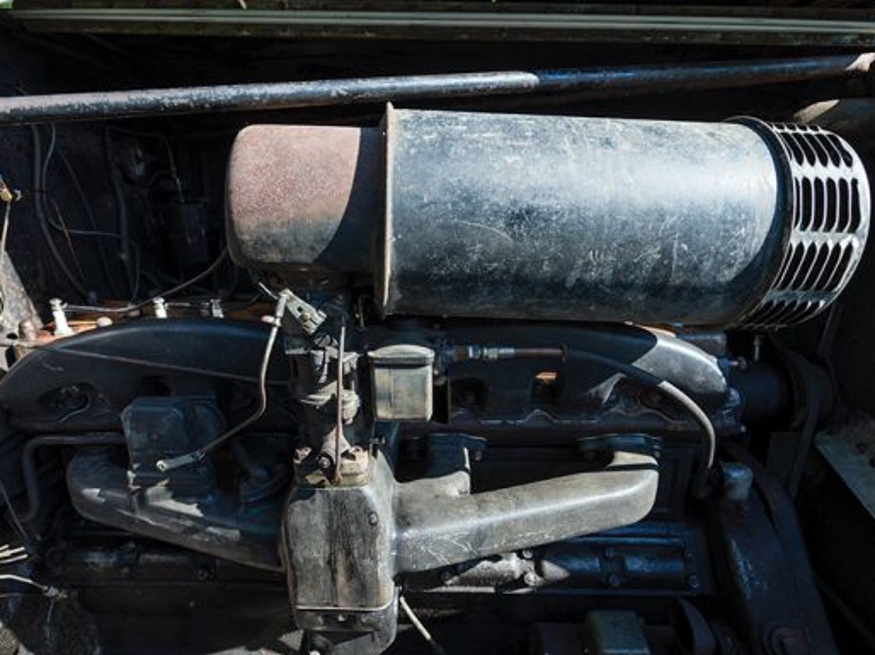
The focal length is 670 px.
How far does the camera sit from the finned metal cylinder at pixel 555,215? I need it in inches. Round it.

About 20 inches from the camera.

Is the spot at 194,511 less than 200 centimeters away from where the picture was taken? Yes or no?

Yes

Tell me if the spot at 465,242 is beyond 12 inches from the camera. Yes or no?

Yes

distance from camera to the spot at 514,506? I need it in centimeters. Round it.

I'd say 65 centimeters.

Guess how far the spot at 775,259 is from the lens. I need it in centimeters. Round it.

53 centimeters or so.

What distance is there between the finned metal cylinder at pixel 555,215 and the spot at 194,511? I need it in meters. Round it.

It comes to 0.43 meters.

